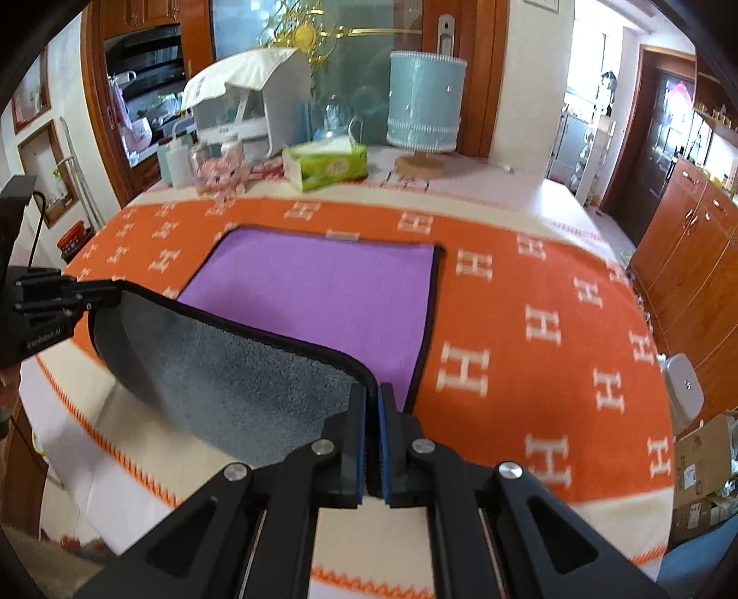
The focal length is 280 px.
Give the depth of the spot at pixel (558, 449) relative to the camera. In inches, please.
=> Approximately 7.2 in.
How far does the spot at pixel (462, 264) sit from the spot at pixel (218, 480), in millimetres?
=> roughly 328 mm
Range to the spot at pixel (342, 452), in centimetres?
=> 7.8 cm, roughly.
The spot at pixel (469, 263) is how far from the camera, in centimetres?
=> Close to 33.1 cm.
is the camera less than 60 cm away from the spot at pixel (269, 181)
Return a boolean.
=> True
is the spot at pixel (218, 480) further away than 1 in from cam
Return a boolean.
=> True
